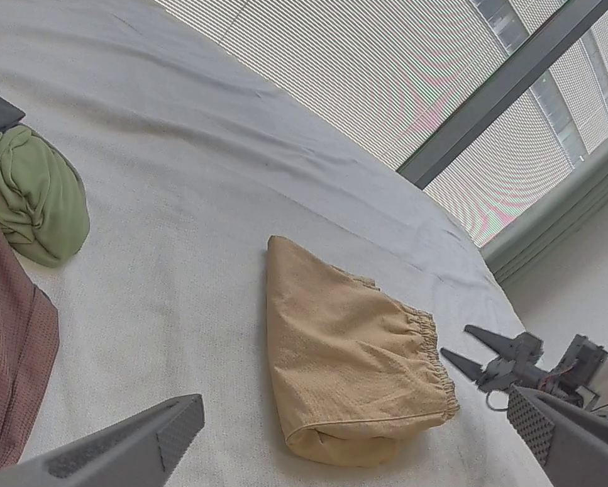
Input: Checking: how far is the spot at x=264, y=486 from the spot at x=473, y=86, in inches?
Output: 61.7 inches.
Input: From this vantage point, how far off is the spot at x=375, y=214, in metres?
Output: 0.797 metres.
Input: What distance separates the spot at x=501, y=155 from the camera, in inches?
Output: 54.9 inches.
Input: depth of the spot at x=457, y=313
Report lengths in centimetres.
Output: 70.9 centimetres.
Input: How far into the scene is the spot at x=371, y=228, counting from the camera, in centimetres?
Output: 71.6 centimetres.
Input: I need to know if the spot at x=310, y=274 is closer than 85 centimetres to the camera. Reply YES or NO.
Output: YES.
